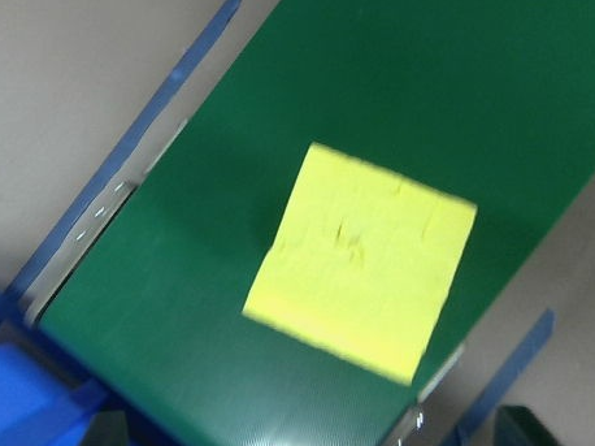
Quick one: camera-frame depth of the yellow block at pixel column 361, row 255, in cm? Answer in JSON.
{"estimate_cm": 22.6}

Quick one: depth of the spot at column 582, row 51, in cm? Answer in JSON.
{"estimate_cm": 25.1}

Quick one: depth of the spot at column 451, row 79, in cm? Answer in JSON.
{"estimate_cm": 25.3}

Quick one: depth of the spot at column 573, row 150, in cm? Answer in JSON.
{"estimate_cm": 25.0}

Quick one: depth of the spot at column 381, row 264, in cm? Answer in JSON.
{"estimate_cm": 22.6}

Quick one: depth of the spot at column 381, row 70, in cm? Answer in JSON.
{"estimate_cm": 25.5}

